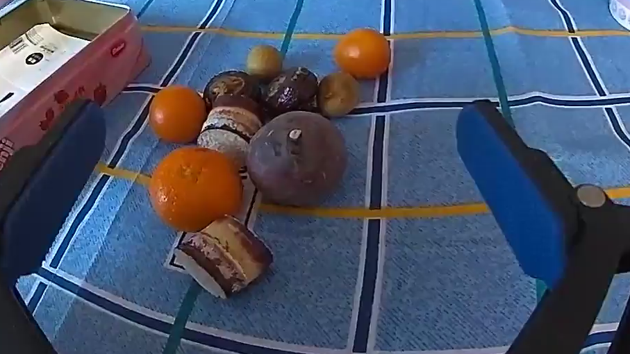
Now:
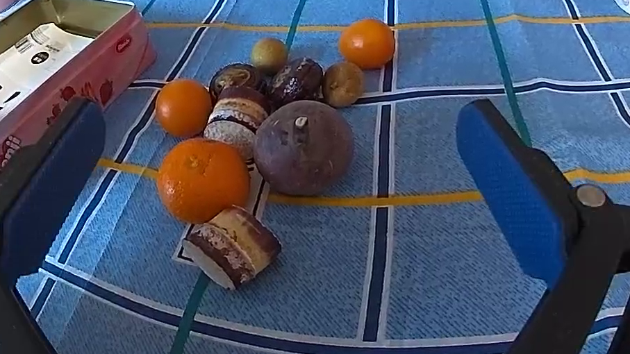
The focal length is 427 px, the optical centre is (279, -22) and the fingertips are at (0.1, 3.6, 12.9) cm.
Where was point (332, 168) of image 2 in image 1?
[325, 179]
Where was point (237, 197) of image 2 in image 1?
[229, 207]
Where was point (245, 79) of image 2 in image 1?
[239, 87]
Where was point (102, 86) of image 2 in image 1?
[96, 89]
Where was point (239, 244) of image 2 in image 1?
[231, 254]
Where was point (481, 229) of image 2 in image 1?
[472, 242]
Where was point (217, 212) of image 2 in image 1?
[209, 222]
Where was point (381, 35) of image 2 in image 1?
[377, 45]
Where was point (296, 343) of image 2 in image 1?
[286, 353]
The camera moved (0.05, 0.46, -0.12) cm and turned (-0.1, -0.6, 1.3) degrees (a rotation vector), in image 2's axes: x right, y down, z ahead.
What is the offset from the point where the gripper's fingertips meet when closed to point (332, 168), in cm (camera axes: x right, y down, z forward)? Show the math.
Same point in image 1: (325, 179)
Lens distortion: too large to triangulate
Estimated depth ≈ 18.4 cm
Right of the camera ≈ 2.5 cm
Down from the camera ≈ 8.8 cm
Offset = (right, down, depth) - fingertips = (2.5, 8.8, 18.4) - (0.1, 3.6, 12.9) = (2.4, 5.2, 5.5) cm
Between the fingers? no
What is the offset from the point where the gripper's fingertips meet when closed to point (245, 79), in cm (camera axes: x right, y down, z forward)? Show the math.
Same point in image 1: (239, 87)
Lens distortion: small
Corrected for the turn = (239, 87) rotated by (0.1, 0.6, -1.3) degrees = (246, 87)
Parallax in y = 87 - 79 = 8 px, too small to triangulate
Estimated depth ≈ 26.4 cm
Right of the camera ≈ -2.2 cm
Down from the camera ≈ 6.4 cm
Offset = (right, down, depth) - fingertips = (-2.2, 6.4, 26.4) - (0.1, 3.6, 12.9) = (-2.3, 2.8, 13.5) cm
Between the fingers? no
